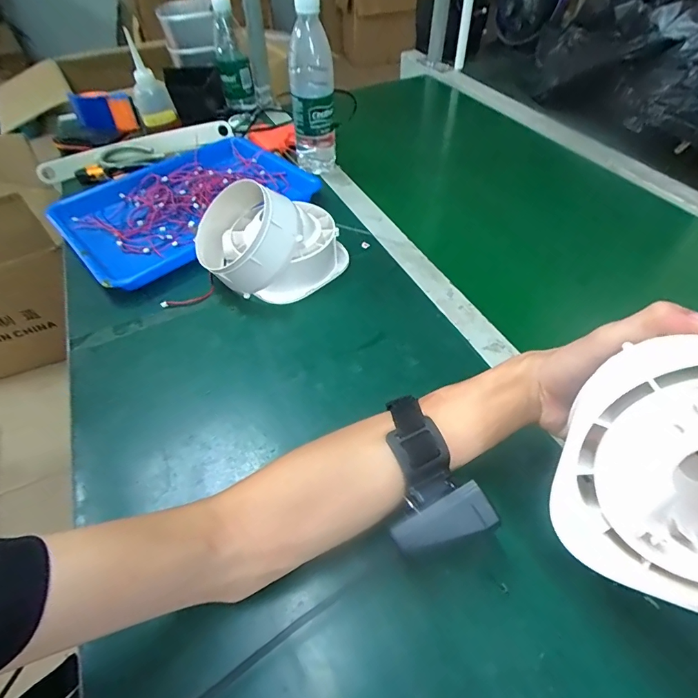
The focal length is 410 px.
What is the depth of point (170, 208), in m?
0.619
